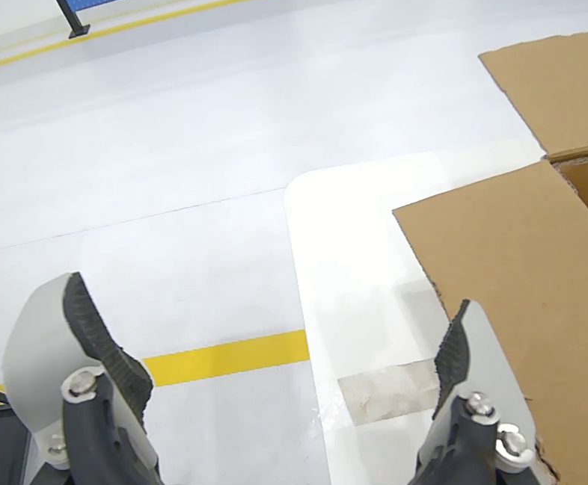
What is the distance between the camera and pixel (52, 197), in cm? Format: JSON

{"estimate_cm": 152.9}

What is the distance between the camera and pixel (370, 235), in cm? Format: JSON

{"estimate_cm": 44.5}

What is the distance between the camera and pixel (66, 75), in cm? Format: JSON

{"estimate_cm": 218.5}

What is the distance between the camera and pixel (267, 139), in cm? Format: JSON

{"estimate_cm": 161.8}

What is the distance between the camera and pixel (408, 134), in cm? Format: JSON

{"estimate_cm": 155.4}

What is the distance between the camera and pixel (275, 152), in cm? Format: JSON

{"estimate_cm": 156.0}

